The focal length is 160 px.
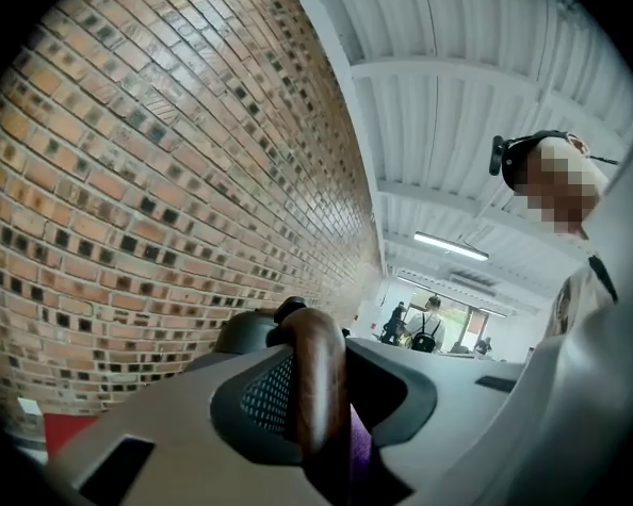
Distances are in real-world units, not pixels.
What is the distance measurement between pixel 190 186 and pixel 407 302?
6091 millimetres

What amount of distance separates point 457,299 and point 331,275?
17.268ft

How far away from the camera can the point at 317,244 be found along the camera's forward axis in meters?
1.164

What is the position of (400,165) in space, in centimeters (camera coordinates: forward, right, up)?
(171.7, 103.9, 109.4)

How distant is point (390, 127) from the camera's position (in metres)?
1.290

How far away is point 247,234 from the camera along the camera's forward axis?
659mm

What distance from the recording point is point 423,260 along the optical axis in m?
4.107

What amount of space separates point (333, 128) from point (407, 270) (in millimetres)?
4790

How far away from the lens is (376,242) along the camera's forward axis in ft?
9.785

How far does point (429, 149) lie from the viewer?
129.3 centimetres

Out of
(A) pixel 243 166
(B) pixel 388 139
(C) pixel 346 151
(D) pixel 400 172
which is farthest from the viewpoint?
(D) pixel 400 172

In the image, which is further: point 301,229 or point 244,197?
point 301,229

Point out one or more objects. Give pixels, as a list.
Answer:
- cloth [360,455]

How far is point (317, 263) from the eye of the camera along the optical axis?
1255mm

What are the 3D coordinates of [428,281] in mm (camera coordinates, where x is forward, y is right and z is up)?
(4613, 3713, -959)

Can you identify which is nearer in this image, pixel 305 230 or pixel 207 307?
pixel 207 307

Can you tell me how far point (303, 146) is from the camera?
73.9 centimetres

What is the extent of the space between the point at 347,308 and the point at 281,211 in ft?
7.852
